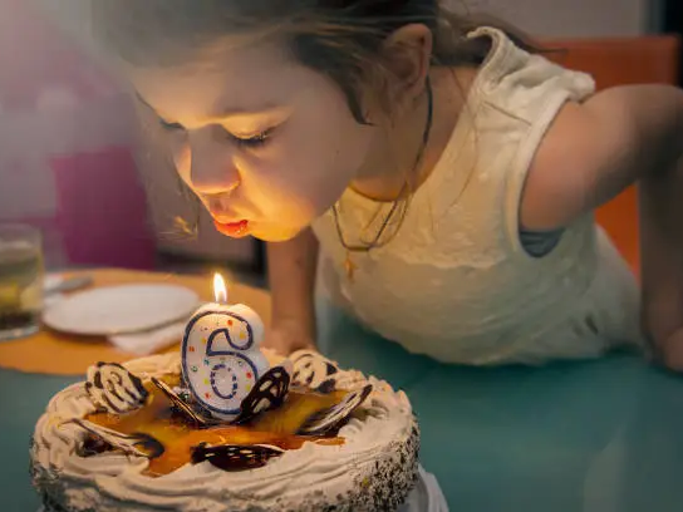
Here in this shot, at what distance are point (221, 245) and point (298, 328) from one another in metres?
0.17

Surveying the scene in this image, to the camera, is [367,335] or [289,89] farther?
[367,335]

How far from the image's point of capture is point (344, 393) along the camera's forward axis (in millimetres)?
642

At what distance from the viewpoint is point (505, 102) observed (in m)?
0.81

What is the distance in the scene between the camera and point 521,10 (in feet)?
2.38

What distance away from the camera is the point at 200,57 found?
1.82 feet

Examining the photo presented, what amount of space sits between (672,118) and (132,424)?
54 cm

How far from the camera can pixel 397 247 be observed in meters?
0.88

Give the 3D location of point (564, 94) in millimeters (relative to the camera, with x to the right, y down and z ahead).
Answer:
(215, -156, 815)

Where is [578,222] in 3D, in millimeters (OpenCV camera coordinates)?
(246, -35, 878)

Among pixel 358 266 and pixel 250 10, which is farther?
pixel 358 266

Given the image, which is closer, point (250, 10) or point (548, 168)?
point (250, 10)

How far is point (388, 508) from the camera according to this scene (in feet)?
1.77

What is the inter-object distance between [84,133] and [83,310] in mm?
292

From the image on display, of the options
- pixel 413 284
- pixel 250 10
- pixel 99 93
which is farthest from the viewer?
pixel 413 284

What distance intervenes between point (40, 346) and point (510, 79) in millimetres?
575

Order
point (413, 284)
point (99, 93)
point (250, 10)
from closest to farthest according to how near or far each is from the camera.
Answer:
1. point (250, 10)
2. point (99, 93)
3. point (413, 284)

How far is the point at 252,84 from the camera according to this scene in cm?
59

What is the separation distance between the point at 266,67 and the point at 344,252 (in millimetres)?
383

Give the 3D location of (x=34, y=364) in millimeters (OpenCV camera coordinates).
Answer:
(-319, 113, 871)

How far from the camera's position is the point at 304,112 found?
63cm

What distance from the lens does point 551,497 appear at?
63 centimetres

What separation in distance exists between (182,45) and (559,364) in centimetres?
54
